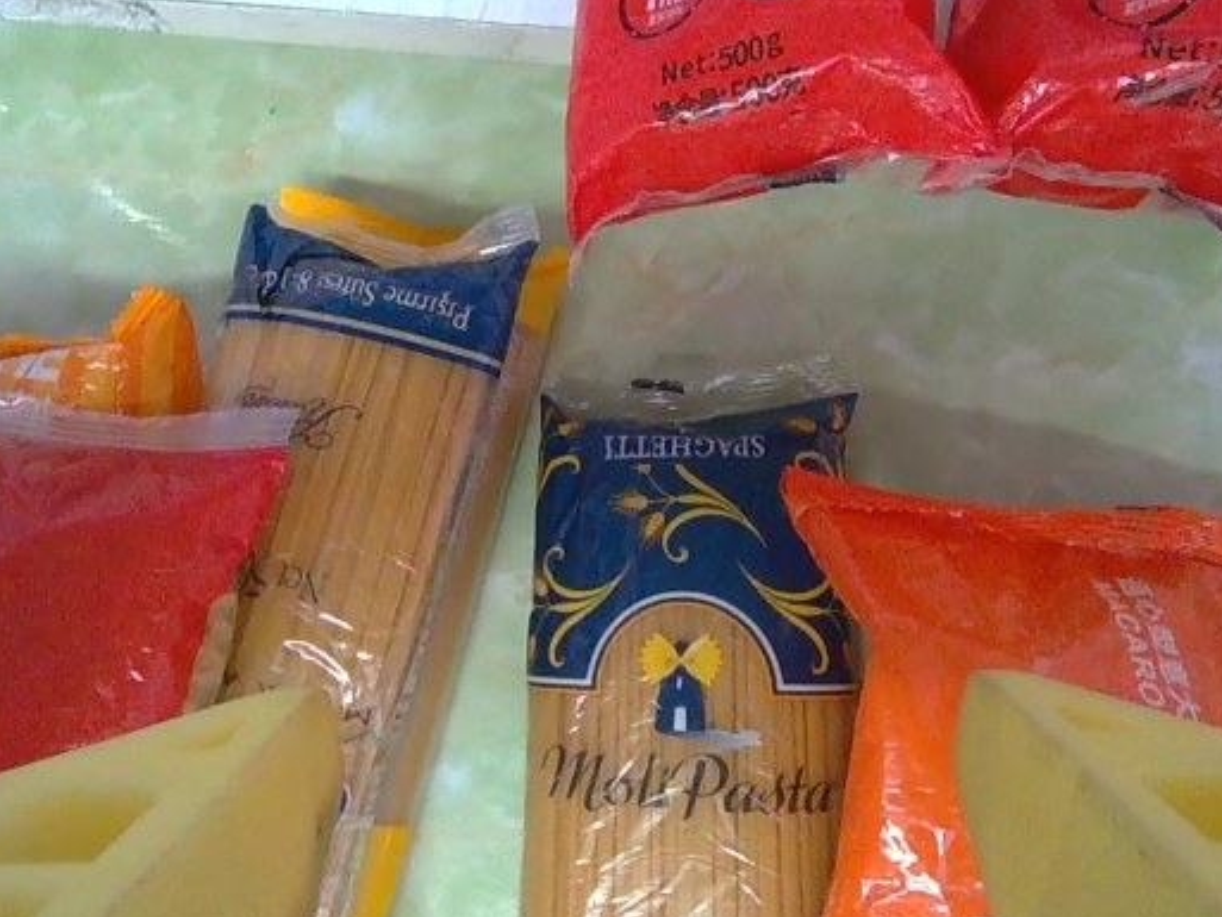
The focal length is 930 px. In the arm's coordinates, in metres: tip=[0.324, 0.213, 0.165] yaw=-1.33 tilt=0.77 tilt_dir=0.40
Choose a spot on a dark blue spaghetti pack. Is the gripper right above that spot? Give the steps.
Dark blue spaghetti pack: at (682, 741)
Going straight down, the gripper lands at: (735, 696)
Gap right in the picture: about -0.013 m
Gap up in the picture: about -0.009 m
Picture right, in the arm's axes = (cos(yaw), sin(yaw)) = (cos(-1.33), sin(-1.33)) = (0.238, -0.971)
Picture up, in the arm's axes = (-sin(yaw), cos(yaw)) = (0.971, 0.238)
Move = gap right * picture right + gap up * picture up = -0.013 * (0.238, -0.971) + (-0.009) * (0.971, 0.238) = (-0.012, 0.010) m
Target = tip + move = (0.324, 0.213) + (-0.012, 0.010) = (0.312, 0.223) m
Distance to move = sqrt((-0.012)^2 + 0.010^2) = 0.016 m
Lined up (within 0.02 m)? 0.016 < 0.02, so yes
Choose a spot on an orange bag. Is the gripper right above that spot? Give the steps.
Orange bag: at (1151, 622)
Going straight down, the gripper lands at: (735, 696)
Gap right in the picture: about 0.084 m
Gap up in the picture: about 0.012 m
Picture right, in the arm's axes = (cos(yaw), sin(yaw)) = (cos(-1.33), sin(-1.33)) = (0.238, -0.971)
Picture up, in the arm's axes = (-sin(yaw), cos(yaw)) = (0.971, 0.238)
Move = gap right * picture right + gap up * picture up = 0.084 * (0.238, -0.971) + 0.012 * (0.971, 0.238) = (0.032, -0.079) m
Target = tip + move = (0.324, 0.213) + (0.032, -0.079) = (0.356, 0.134) m
Distance to move = sqrt(0.032^2 + (-0.079)^2) = 0.085 m
Lined up (within 0.02 m)? 0.085 >= 0.02, so no
